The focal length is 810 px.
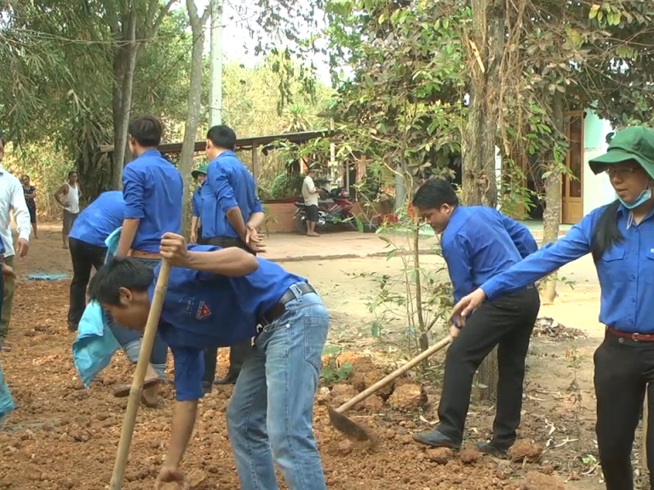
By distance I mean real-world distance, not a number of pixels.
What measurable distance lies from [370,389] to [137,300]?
7.68 feet

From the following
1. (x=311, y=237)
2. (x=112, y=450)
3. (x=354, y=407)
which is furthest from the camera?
(x=311, y=237)

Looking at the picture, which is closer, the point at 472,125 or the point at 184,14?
the point at 472,125

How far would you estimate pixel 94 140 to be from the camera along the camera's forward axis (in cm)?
1822

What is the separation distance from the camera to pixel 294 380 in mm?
2915

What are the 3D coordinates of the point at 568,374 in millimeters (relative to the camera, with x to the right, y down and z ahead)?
(1911, 1028, 6425)

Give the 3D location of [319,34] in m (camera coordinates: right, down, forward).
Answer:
(-0.07, -1.93, 7.42)

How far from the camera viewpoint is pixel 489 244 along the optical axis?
173 inches

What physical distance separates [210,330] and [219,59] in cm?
1145

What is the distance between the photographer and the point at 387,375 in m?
5.44

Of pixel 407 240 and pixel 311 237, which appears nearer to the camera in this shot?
pixel 407 240

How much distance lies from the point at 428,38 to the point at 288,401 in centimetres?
404

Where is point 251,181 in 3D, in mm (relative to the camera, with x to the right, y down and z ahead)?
(-517, -435, 5545)

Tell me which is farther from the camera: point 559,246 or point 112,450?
point 112,450

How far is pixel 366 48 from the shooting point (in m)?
6.76

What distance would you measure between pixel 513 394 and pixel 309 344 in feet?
6.56

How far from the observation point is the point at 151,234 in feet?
16.3

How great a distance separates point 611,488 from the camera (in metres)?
3.38

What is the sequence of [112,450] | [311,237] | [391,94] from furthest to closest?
[311,237] > [391,94] > [112,450]

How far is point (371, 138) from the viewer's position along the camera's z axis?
19.6 ft

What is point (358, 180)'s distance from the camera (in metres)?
6.29

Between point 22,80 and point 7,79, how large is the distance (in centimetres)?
24

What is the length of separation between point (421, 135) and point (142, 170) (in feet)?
8.53
